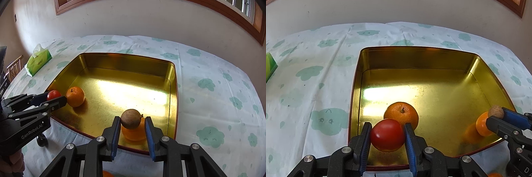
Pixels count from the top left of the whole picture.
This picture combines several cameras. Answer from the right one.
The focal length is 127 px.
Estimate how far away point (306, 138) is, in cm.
14.4
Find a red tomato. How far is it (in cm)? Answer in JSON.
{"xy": [387, 135], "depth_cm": 10.0}
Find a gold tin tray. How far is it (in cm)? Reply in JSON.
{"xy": [428, 52], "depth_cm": 21.2}
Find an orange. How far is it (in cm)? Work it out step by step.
Pixel: (401, 113)
Endpoints: (388, 106), (418, 123)
Span in the image = sqrt((418 - 388)**2 + (123 - 106)**2) = 34 px
Actual span ~ 4.0 cm
Depth = focal length * actual span / span in the image = 127 * 4.0 / 34 = 14.9 cm
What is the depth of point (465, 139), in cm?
15.0
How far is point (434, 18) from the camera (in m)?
0.48
